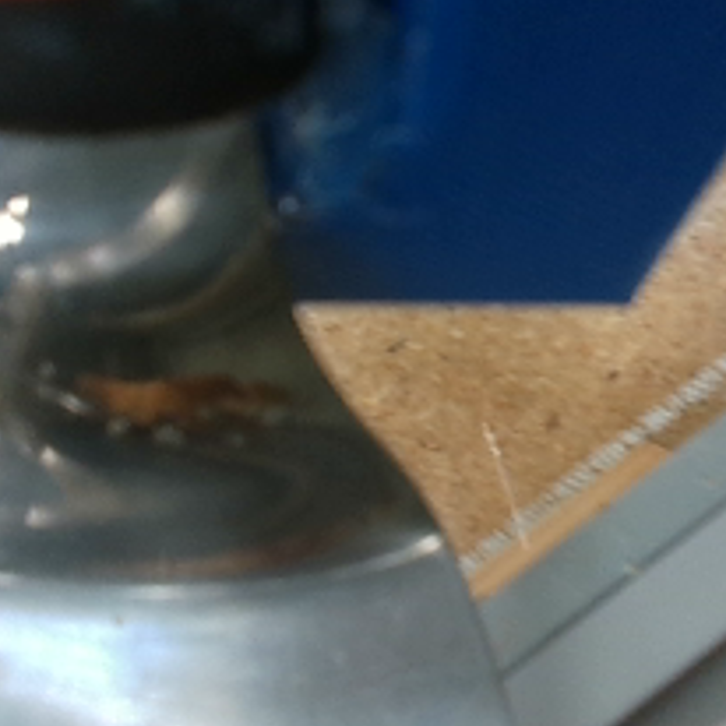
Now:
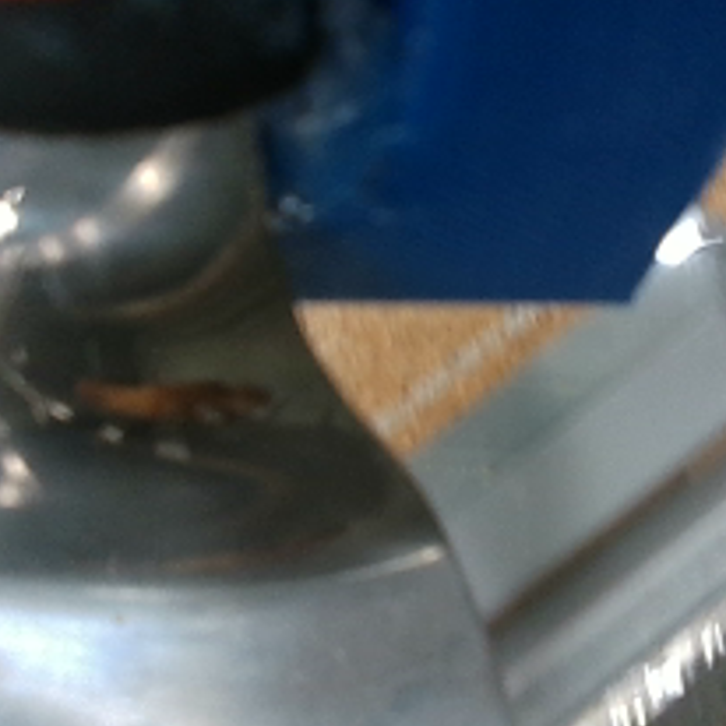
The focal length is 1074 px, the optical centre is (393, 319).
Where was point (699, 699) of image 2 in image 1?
out of view
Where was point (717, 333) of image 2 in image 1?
out of view
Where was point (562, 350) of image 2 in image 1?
[710, 443]
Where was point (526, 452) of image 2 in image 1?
[678, 542]
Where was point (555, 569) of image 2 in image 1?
[707, 656]
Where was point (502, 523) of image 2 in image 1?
[655, 611]
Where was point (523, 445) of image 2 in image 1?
[674, 535]
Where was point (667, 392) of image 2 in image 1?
out of view
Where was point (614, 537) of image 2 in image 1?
out of view
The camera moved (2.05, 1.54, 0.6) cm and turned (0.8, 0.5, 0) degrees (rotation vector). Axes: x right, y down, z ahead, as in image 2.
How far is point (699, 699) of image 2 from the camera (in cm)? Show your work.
Same point in image 1: out of view, so can't triangulate
Depth ≈ 13.1 cm
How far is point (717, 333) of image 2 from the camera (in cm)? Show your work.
Same point in image 1: out of view, so can't triangulate
Depth ≈ 14.4 cm
